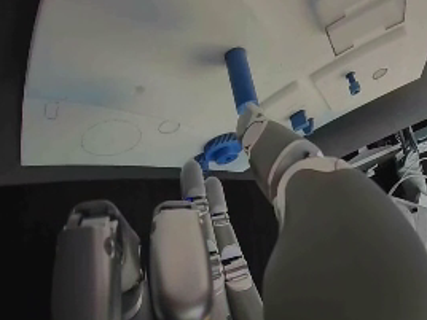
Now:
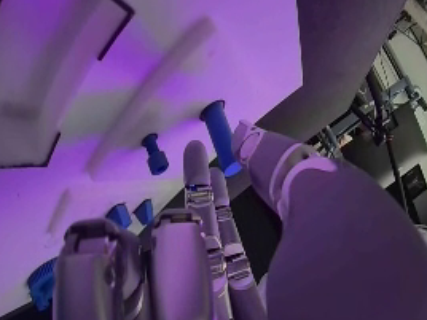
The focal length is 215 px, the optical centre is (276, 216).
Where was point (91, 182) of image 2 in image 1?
[307, 83]
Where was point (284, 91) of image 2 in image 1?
[408, 78]
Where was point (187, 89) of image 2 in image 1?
[379, 55]
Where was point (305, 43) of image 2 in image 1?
out of view
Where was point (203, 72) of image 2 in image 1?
[389, 50]
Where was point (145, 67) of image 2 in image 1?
[371, 36]
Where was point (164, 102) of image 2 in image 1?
[368, 57]
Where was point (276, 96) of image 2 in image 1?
[403, 80]
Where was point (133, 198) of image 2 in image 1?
[309, 111]
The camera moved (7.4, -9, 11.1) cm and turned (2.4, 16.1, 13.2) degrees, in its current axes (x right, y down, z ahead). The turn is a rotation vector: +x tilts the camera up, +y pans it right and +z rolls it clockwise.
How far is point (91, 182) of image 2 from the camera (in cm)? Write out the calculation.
Same point in image 1: (307, 83)
Lens distortion: too large to triangulate
Depth by eye: about 11.8 cm
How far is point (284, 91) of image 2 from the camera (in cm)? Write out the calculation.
Same point in image 1: (408, 78)
Lens distortion: too large to triangulate
Depth by eye: about 22.3 cm
